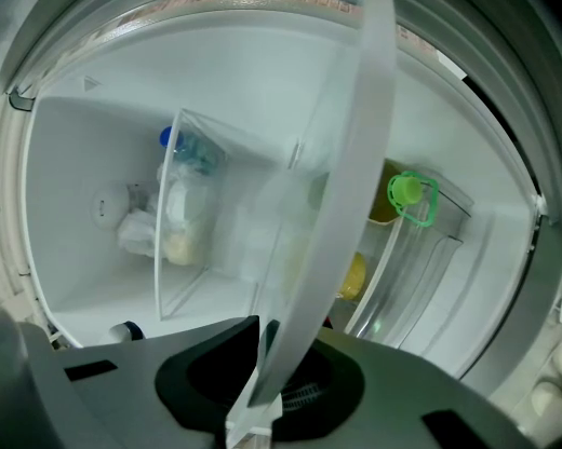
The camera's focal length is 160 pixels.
Find a shelf. Give the pixel, then the depth in centimeters. Answer: (347, 169), 4.8 centimeters
Of the point at (216, 269) and the green cap at pixel (410, 192), is the latter farther from the camera? True or false? Answer: false
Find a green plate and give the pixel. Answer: I can't tell, because I don't see any green plate.
